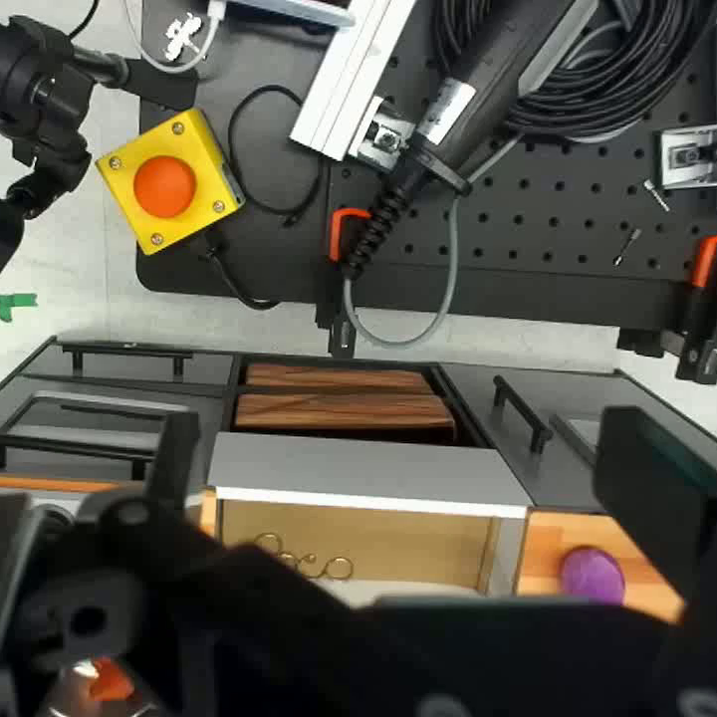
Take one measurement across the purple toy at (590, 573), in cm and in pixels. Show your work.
Real span ≈ 6.6 cm
Endpoints: (560, 570), (624, 578)
Span in the image = √((624 − 560)² + (578 − 570)²) = 64 px
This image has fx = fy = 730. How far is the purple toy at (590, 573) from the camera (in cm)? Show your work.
Depth = focal length × real span / span in the image = 730 × 6.6 / 64 = 75.3 cm
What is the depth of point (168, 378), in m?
1.19
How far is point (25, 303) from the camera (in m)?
1.34
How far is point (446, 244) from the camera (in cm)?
55.1
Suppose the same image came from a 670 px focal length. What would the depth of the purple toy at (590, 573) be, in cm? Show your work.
Depth = focal length × real span / span in the image = 670 × 6.6 / 64 = 69.1 cm
